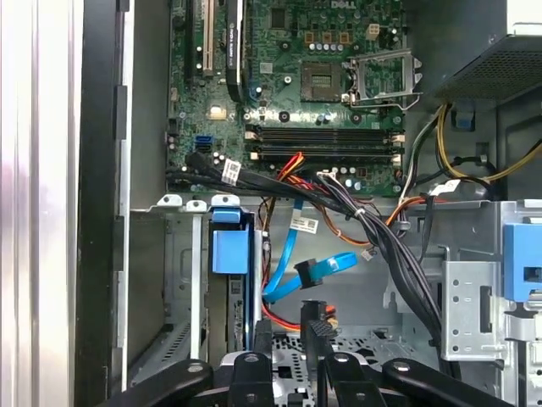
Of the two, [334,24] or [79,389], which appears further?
[334,24]

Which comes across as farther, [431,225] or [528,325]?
[431,225]

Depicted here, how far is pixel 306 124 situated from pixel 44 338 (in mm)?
364

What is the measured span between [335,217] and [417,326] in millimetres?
131

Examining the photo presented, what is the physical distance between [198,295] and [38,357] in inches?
11.01

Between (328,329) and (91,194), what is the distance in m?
0.146

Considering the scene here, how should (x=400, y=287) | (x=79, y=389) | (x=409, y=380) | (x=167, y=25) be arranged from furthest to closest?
(x=167, y=25), (x=400, y=287), (x=79, y=389), (x=409, y=380)

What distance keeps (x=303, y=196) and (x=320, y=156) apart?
0.065 metres

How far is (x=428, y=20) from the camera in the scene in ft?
1.025

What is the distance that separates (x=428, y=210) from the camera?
276mm

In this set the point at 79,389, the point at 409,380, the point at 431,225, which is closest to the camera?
the point at 409,380

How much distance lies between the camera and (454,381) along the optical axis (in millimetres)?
101

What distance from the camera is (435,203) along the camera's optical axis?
0.272 meters

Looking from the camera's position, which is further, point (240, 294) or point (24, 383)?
point (24, 383)

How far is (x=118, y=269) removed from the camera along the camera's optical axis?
19.3 centimetres

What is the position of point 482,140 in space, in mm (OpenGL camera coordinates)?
(231, 72, -361)

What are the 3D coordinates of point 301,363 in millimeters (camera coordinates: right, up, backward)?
(28, -134, -288)

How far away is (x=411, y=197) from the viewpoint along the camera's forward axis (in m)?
0.329

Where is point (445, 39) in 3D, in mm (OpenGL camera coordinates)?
(150, 143, -283)

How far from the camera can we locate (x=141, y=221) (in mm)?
284

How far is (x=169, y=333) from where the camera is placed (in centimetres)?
31.5

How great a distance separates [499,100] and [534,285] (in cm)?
21.3

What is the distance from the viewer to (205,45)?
0.334 meters
